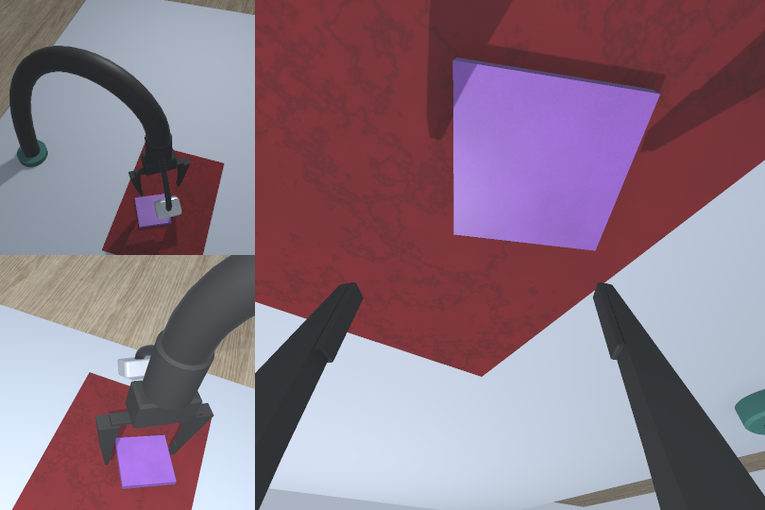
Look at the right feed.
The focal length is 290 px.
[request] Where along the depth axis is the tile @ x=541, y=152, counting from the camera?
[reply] 0.136 m
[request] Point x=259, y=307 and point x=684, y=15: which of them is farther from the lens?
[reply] point x=259, y=307
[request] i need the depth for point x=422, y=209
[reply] 0.170 m
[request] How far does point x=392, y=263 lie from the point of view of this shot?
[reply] 0.199 m
